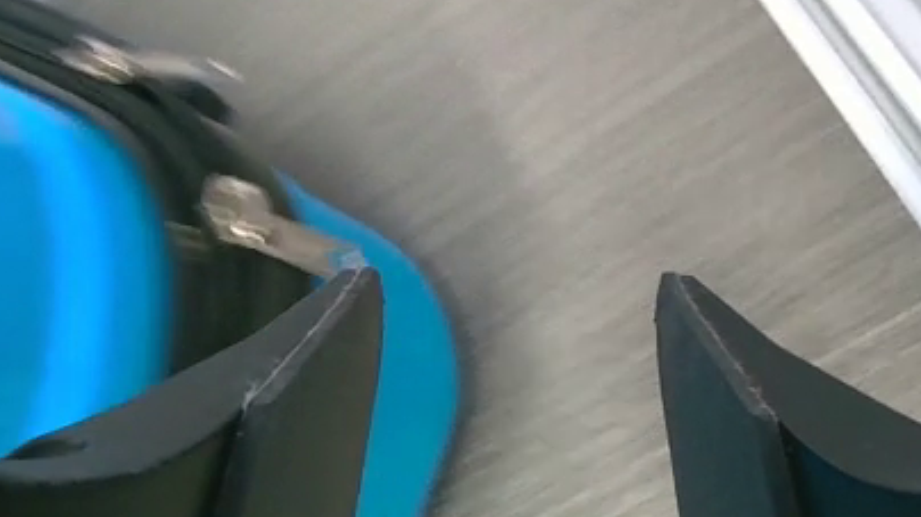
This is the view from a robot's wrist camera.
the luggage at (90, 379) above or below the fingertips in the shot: below
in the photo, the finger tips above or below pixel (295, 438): above
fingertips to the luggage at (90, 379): 7.1 centimetres
